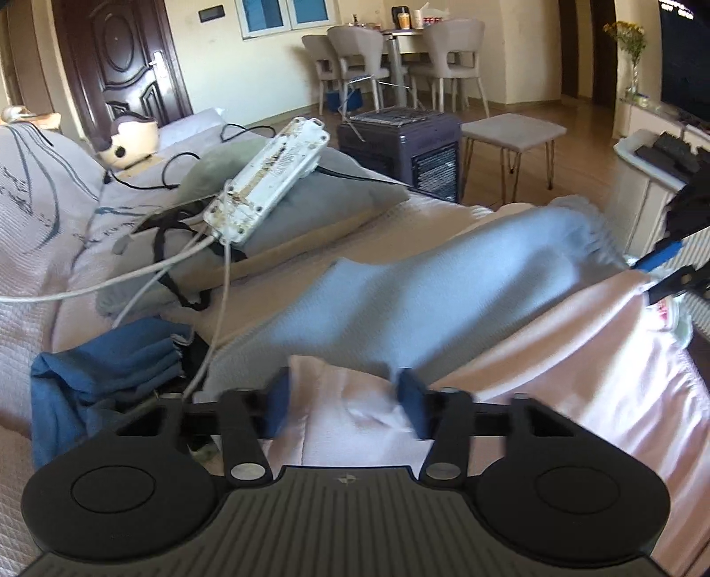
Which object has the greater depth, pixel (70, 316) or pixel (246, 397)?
pixel (70, 316)
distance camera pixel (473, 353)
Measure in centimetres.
17.2
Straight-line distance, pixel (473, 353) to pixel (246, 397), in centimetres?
12.7
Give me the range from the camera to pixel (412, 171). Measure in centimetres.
71.9
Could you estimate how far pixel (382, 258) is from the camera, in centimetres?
35.0
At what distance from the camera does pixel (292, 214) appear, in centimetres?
35.7
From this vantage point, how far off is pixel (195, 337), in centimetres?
31.2
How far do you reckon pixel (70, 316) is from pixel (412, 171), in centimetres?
72.8
